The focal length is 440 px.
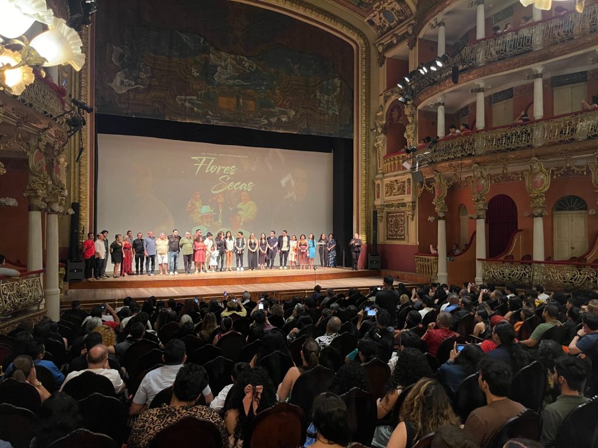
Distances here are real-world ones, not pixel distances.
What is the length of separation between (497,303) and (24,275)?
26.8 ft

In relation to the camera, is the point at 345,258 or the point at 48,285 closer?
the point at 48,285

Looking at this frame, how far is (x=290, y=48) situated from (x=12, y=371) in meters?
15.3

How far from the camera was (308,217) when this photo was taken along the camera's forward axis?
58.3 feet

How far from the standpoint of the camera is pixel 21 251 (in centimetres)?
1158

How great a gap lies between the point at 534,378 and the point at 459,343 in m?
0.99

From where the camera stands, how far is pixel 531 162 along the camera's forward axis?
1127cm

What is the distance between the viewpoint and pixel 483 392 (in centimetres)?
315

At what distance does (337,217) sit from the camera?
1792 centimetres

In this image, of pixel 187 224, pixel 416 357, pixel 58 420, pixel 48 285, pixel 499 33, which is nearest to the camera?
pixel 58 420

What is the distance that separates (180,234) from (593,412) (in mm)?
14306

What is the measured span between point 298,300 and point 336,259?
10.3 metres

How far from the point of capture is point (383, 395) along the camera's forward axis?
3.58m

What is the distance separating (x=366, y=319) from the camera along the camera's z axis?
19.5ft

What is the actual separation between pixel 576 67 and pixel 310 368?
40.1 ft

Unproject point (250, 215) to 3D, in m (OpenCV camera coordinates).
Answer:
(-1.84, -0.32, 16.64)

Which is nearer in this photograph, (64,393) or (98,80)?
(64,393)

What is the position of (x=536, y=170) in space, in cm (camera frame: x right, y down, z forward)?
(614, -138, 1123)

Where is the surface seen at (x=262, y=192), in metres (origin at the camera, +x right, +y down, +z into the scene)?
(-1.41, -1.21, 16.86)

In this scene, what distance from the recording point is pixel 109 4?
1352 centimetres

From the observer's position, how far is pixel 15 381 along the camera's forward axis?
289 centimetres

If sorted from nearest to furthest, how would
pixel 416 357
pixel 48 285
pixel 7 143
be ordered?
pixel 416 357, pixel 7 143, pixel 48 285

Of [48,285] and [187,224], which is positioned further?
[187,224]
